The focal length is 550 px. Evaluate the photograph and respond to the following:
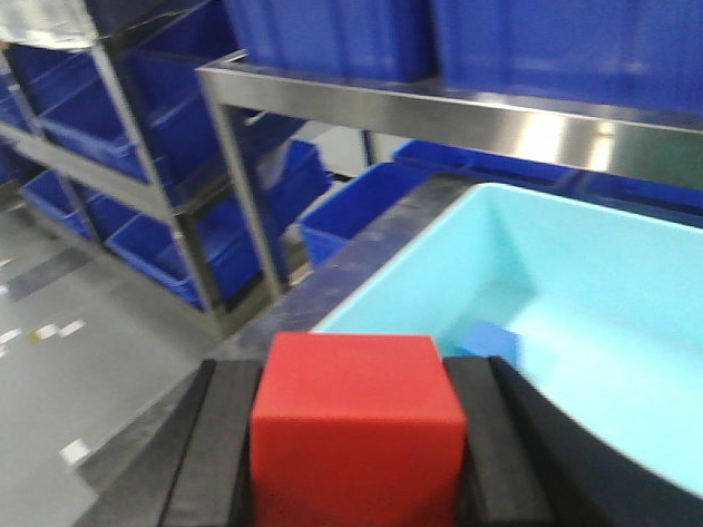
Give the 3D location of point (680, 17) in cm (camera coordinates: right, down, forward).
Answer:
(30.0, -22.6, 50.2)

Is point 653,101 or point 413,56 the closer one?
point 653,101

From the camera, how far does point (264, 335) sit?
510mm

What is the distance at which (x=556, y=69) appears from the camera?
59.7 centimetres

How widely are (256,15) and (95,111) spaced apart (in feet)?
2.907

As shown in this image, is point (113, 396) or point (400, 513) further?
point (113, 396)

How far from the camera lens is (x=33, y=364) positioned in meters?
1.636

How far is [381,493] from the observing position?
0.295ft

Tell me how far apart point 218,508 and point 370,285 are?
30.8cm

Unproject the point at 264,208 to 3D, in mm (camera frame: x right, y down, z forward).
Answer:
(-165, -104, 1046)

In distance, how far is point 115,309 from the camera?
1.783 meters

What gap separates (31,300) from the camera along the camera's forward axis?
1916mm

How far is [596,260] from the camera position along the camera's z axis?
1.388 ft

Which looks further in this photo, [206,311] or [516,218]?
[206,311]

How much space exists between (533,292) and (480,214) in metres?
0.085

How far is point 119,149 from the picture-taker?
1156mm

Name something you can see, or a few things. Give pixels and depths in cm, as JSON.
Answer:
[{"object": "red cube", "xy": [357, 416], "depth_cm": 8.5}]

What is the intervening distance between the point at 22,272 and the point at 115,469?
199.6 cm
